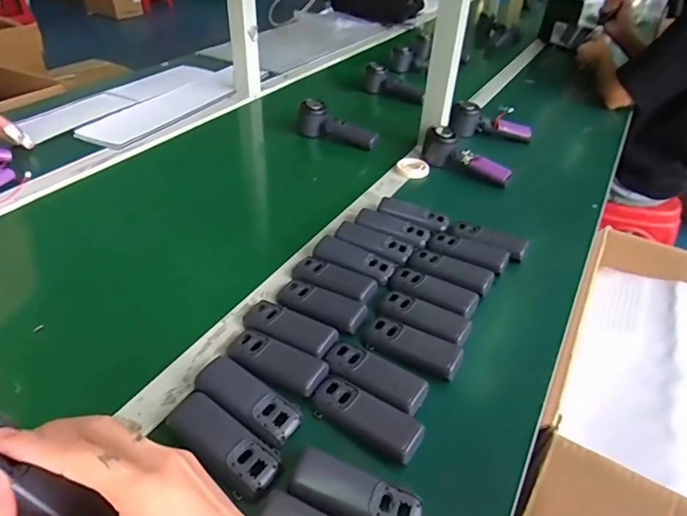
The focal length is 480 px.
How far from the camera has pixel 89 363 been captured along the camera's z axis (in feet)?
4.065

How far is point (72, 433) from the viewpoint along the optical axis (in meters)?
0.289

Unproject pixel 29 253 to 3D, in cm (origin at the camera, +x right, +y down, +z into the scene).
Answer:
(-72.1, -1.1, 109.9)

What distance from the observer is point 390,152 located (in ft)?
3.470

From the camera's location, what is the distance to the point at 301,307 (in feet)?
1.761

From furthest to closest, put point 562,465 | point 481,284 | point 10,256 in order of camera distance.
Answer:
1. point 10,256
2. point 481,284
3. point 562,465

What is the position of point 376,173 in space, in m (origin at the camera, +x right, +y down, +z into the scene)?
(0.078, -0.197, 1.120)

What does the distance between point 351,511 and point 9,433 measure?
239 millimetres

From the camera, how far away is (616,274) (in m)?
0.726

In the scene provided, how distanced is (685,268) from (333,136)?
0.609 metres

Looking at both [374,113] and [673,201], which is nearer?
[374,113]

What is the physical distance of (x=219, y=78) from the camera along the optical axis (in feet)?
3.559

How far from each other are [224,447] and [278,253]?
0.940m

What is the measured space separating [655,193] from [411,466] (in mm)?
1197

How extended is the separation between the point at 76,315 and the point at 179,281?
10.19 inches

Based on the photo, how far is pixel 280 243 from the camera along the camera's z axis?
1.310 m

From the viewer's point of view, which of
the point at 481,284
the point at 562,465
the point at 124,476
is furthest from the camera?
the point at 481,284

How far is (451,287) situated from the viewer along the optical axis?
1.884 feet

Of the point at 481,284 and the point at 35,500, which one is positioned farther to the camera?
the point at 481,284

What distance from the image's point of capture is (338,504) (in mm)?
372

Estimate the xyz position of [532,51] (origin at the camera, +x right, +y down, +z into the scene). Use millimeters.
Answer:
(587, -638, 1485)

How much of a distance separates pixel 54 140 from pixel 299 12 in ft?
3.066
